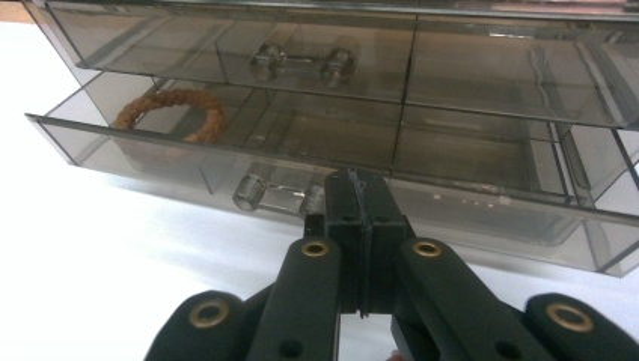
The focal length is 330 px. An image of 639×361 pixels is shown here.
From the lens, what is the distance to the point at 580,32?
8.9 centimetres

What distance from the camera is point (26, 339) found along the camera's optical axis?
142 millimetres

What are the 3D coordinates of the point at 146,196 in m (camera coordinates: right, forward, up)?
(-0.100, 0.190, -0.009)

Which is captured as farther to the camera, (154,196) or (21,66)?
(21,66)

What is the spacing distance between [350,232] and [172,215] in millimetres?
140

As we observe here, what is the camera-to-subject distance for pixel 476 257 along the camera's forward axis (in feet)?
0.50

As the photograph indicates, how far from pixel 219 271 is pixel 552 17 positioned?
0.16 m

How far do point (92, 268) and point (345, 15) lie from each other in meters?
0.17

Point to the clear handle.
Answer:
(278,197)

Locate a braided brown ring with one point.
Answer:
(172, 115)

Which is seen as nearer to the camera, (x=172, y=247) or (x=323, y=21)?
(x=323, y=21)

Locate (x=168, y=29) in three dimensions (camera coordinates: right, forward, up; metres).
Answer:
(-0.056, 0.121, 0.056)

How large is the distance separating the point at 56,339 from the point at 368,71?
0.17m

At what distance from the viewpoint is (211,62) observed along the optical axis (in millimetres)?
127

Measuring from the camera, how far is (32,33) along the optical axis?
348mm

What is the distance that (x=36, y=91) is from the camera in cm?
27.3

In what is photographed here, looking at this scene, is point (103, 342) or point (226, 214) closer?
point (103, 342)

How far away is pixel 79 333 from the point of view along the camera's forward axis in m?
0.14

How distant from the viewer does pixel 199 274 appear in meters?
0.16
